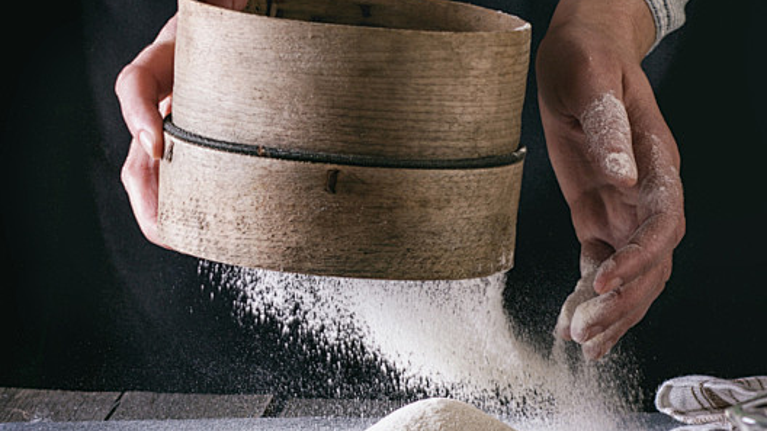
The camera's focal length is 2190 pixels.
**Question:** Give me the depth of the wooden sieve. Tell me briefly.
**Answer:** The z-distance from the camera to the wooden sieve is 1.055m.

